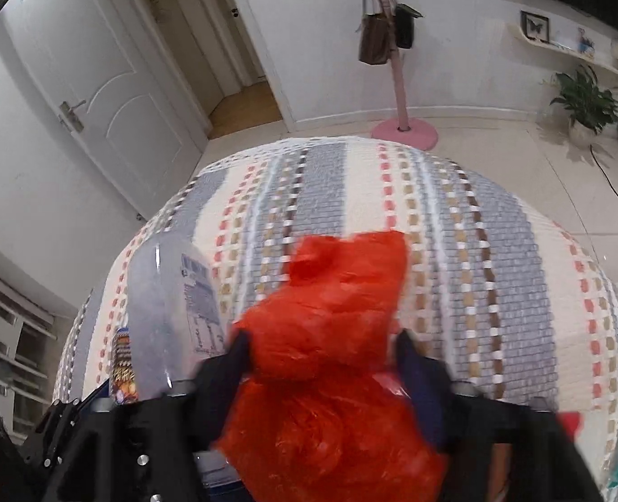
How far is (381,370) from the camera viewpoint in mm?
102

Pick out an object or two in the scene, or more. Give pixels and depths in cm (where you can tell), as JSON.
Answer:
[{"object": "potted plant", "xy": [586, 97]}, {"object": "crumpled orange plastic bag", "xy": [330, 371], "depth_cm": 10.3}, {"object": "pink coat stand", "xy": [402, 110], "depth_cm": 124.1}, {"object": "striped woven cloth", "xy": [483, 254], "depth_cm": 13.8}]

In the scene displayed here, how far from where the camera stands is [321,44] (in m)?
1.164

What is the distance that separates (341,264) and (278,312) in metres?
0.038

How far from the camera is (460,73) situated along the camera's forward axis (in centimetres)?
112.5

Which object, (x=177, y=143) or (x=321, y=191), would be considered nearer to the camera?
(x=321, y=191)

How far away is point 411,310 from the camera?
0.456 feet

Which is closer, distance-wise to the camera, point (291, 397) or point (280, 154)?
point (291, 397)

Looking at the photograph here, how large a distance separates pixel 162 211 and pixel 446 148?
1379 mm

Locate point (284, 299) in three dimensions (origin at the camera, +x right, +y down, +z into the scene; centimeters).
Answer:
(-1.1, 2.0, 11.7)

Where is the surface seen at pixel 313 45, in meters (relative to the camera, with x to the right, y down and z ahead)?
(0.007, -1.098, 1.179)

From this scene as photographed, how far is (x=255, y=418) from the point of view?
0.092 meters

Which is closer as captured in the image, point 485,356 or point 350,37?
point 485,356

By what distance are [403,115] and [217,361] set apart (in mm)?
1488

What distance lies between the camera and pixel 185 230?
0.750 feet

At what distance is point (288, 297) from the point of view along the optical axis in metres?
0.117

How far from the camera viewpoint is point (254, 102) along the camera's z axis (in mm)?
2262

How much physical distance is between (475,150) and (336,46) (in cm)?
90.2
